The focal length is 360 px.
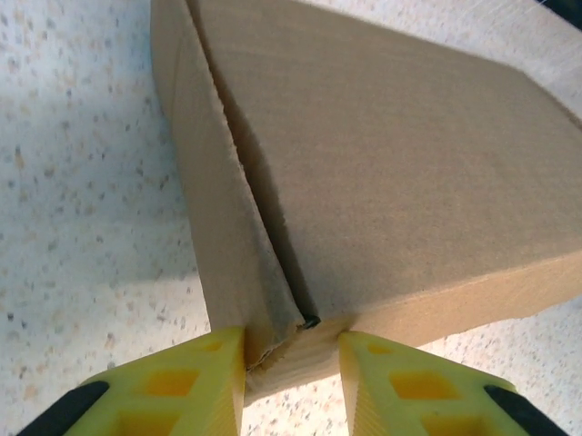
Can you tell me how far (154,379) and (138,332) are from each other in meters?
0.092

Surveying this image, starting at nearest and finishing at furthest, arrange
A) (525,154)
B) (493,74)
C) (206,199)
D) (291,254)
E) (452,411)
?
(452,411)
(291,254)
(206,199)
(525,154)
(493,74)

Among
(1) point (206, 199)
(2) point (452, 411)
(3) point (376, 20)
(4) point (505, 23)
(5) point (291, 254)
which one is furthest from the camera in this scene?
(4) point (505, 23)

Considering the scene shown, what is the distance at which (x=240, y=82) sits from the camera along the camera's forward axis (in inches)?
4.43

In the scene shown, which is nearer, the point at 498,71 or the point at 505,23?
the point at 498,71

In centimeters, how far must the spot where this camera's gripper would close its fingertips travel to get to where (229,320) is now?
2.2

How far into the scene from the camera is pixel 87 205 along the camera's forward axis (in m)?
0.152

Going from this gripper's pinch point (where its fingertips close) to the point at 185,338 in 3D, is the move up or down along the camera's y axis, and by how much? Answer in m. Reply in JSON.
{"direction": "down", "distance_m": 0.020}

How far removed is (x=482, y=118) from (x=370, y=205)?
0.116 metres

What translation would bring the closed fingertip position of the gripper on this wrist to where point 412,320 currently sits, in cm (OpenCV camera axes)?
(3.5, -0.3, 1.3)

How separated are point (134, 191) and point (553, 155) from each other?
0.219 meters

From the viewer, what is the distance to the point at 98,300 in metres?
0.145

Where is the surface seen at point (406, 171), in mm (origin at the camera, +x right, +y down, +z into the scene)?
(40, -16, 122)

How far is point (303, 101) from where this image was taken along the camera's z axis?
0.120 m

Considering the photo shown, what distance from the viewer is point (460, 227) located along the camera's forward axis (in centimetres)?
11.7

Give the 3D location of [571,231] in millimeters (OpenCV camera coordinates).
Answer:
(119, 6, 149)

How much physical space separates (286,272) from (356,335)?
23mm

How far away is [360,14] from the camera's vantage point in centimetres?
28.4

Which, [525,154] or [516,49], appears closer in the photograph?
[525,154]

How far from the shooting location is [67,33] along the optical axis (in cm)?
16.4

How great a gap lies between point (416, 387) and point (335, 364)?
0.145 ft

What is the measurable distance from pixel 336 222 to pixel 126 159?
4.60 inches

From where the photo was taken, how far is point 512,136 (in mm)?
182

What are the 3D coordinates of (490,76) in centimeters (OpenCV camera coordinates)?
(12.9, -9.1, 22.7)

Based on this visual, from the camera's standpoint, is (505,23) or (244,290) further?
(505,23)

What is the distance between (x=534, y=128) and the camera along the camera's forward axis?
20.4cm

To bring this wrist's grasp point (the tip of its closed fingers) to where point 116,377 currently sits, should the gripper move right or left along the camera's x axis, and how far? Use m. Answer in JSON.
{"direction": "left", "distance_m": 0.034}
